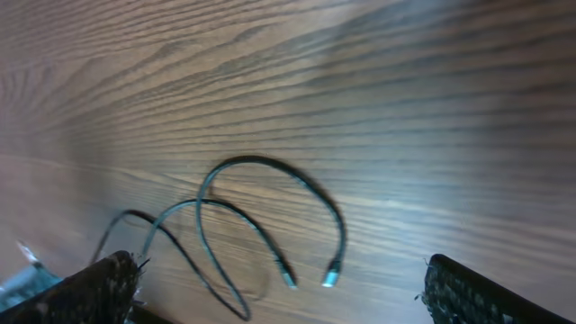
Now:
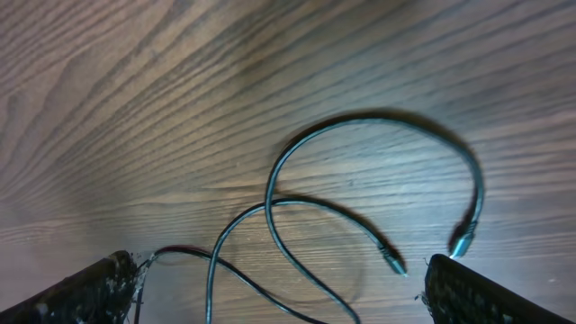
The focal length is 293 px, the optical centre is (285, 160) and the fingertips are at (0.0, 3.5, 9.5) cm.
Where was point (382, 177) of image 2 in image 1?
[281, 207]
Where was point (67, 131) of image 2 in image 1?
[79, 104]
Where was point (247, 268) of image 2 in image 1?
[186, 246]
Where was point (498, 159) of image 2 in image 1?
[355, 220]
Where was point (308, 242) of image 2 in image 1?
[230, 239]
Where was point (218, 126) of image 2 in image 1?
[178, 135]
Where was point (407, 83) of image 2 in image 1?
[298, 148]
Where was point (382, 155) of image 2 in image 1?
[282, 191]
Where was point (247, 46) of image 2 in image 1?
[201, 90]
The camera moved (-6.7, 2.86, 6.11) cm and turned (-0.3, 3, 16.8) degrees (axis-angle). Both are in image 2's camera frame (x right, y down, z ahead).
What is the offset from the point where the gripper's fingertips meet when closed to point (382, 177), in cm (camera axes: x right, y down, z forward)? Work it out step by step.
In image 1: (281, 207)
Lens distortion: small
Without the rotation = (281, 207) rotated by (0.3, -3, -16.8) degrees = (279, 207)
Disparity in x = 279 - 382 = -103 px
Pixels from centre = 279 - 285 = -6 px
Depth = (focal length * move right - pixels from centre * move ahead) / disparity = (293 * (-6.7) - (-6) * 6.11) / (-103) = (-1963.1 - (-36.66)) / (-103) = -1926.44 / (-103) = 18.7 cm
Right of the camera = (x - centre x) * depth / focal length = (382 - 285) * 18.7 / 293 = 6.2 cm
Down from the camera = (y - centre y) * depth / focal length = (177 - 160) * 18.7 / 293 = 1.1 cm
From the fingertips = (right, down, depth) - fingertips = (6.2, 1.1, 18.7) - (0.0, 3.5, 9.5) = (6.2, -2.4, 9.2) cm
Between the fingers? no
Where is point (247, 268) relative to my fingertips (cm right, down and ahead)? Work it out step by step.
In image 1: (186, 246)
Lens distortion: small
Without the rotation = (186, 246) rotated by (0.3, -3, -16.8) degrees = (199, 273)
Disparity in x = 199 - 247 = -48 px
Pixels from centre = 199 - 285 = -86 px
Depth = (focal length * move right - pixels from centre * move ahead) / disparity = (293 * (-6.7) - (-86) * 6.11) / (-48) = (-1963.1 - (-525.46)) / (-48) = -1437.64 / (-48) = 30.0 cm
Right of the camera = (x - centre x) * depth / focal length = (247 - 285) * 30.0 / 293 = -3.9 cm
Down from the camera = (y - centre y) * depth / focal length = (268 - 160) * 30.0 / 293 = 11.1 cm
From the fingertips = (right, down, depth) - fingertips = (-3.9, 11.1, 30.0) - (0.0, 3.5, 9.5) = (-3.9, 7.6, 20.5) cm
Between the fingers? no
